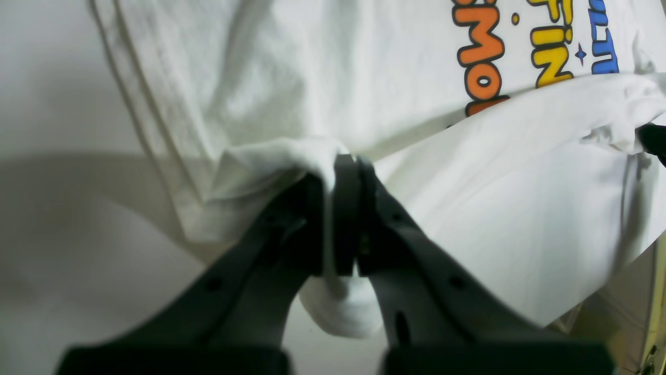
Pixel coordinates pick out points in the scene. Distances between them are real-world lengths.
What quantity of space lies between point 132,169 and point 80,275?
0.06 meters

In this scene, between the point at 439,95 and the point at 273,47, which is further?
the point at 439,95

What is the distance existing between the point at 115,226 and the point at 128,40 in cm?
9.9

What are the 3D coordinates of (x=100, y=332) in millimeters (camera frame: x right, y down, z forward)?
(-128, 77, 150)

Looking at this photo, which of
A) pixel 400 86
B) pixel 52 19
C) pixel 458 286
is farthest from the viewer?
pixel 400 86

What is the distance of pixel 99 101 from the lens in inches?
5.70

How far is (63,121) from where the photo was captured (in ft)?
0.46

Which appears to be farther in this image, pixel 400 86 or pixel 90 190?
pixel 400 86

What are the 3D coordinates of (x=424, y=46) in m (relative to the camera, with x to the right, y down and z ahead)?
(0.067, -0.113, 0.220)

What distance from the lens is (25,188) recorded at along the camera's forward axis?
0.13 meters

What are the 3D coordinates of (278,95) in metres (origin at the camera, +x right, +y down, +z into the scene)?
(-0.037, -0.058, 0.172)

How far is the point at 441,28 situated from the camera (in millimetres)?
224

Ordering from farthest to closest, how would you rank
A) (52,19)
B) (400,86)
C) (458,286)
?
1. (400,86)
2. (52,19)
3. (458,286)

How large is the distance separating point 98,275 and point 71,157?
6.3cm

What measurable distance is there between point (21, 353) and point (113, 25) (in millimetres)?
171

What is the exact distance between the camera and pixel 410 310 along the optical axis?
0.241 ft

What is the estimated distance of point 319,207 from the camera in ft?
0.31

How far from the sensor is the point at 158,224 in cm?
16.1

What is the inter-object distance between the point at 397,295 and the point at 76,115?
17.5 cm

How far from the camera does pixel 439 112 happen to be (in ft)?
0.76

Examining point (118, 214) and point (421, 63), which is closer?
point (118, 214)

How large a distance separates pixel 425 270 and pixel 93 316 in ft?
0.58

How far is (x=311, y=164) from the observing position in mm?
99
